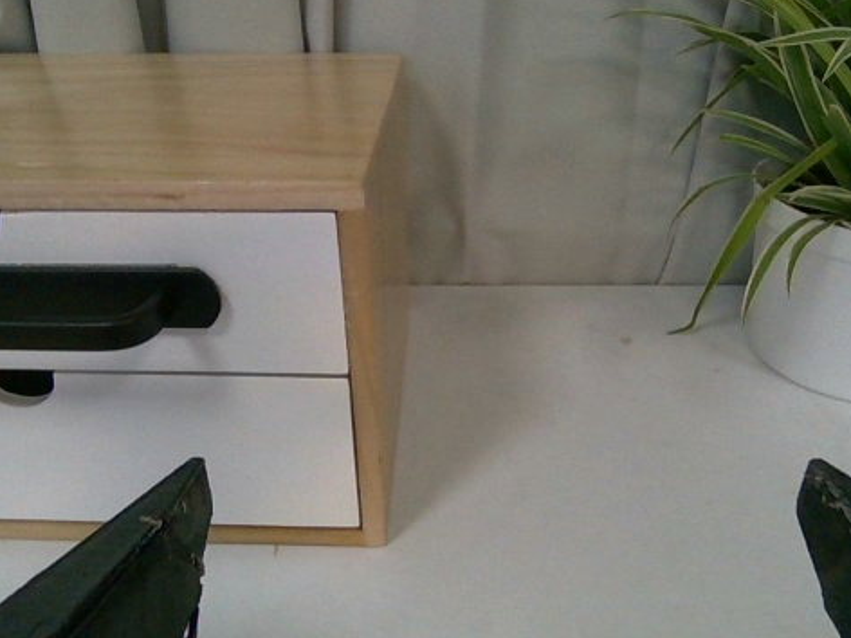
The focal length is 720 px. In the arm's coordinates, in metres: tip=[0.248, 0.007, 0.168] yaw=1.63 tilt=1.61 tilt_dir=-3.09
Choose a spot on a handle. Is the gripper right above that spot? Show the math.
Handle: pixel (26, 307)
Spot straight below the gripper: below the image
Error right in the image: about -0.176 m
Error up in the image: about 0.181 m
Image right, in the arm's axes = (cos(yaw), sin(yaw)) = (cos(1.63), sin(1.63)) = (-0.059, 0.998)
Image up, in the arm's axes = (-sin(yaw), cos(yaw)) = (-0.998, -0.059)
Move = error right * image right + error up * image up = -0.176 * (-0.059, 0.998) + 0.181 * (-0.998, -0.059) = (-0.170, -0.186) m
New position = tip + move = (0.248, 0.007) + (-0.170, -0.186) = (0.078, -0.179) m
Distance to move = sqrt((-0.170)^2 + (-0.186)^2) = 0.252 m
Lined up (within 0.02 m)? 0.252 >= 0.02, so no
